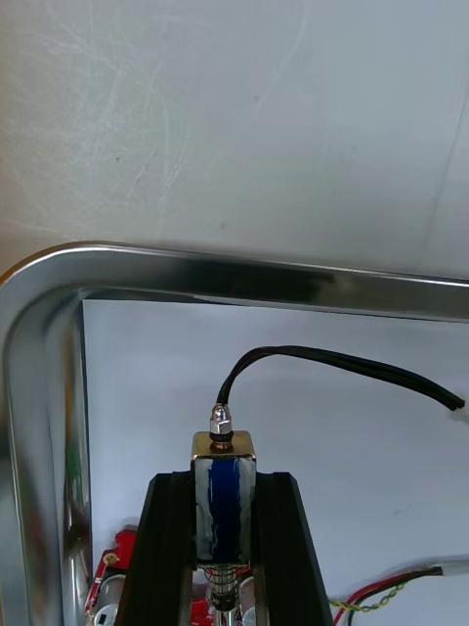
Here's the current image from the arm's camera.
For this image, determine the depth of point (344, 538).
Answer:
Roughly 7.2 in
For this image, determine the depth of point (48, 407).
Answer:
Roughly 5.2 in
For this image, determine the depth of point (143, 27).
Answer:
Roughly 4.4 in
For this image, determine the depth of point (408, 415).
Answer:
Roughly 6.4 in
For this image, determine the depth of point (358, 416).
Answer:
Roughly 6.3 in
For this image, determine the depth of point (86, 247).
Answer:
Roughly 4.0 in
